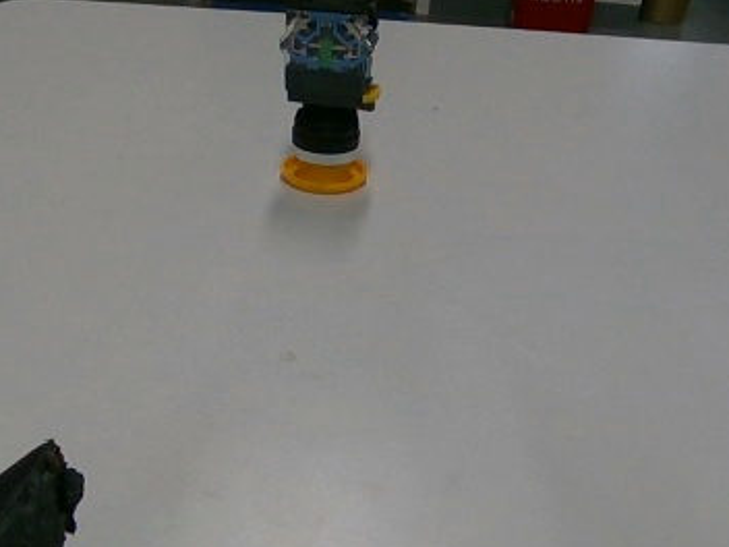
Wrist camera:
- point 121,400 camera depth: 23.9 cm.
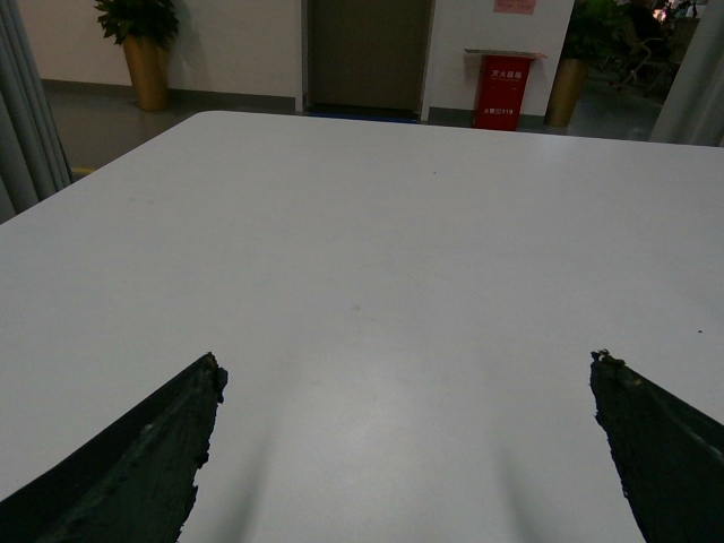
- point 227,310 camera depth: 25.8 cm.
